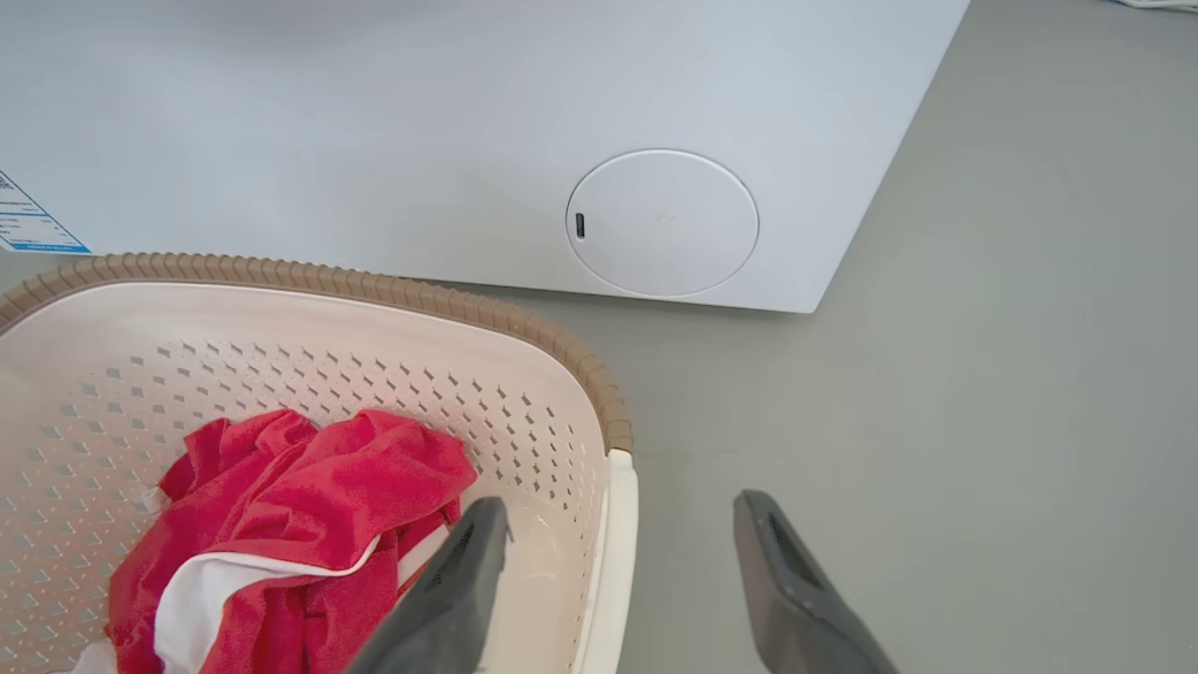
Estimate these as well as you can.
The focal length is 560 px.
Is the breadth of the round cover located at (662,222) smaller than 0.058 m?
no
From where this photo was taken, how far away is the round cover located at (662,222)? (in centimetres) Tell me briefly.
The round cover located at (662,222) lies at roughly 28.9 cm from the camera.
